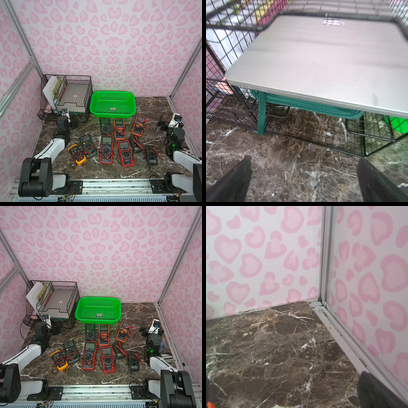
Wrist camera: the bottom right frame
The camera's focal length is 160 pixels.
In this photo, of the surface at (x=361, y=321) and the marble table @ (x=278, y=346), the more distant one is the surface at (x=361, y=321).
Comparing the surface at (x=210, y=257) and the surface at (x=263, y=256), the more distant object is the surface at (x=263, y=256).
From the camera's viewpoint, the farther of the surface at (x=329, y=218) and the surface at (x=401, y=242) is the surface at (x=329, y=218).
Looking at the surface at (x=257, y=351) and the surface at (x=363, y=313), the camera sits closer to the surface at (x=257, y=351).
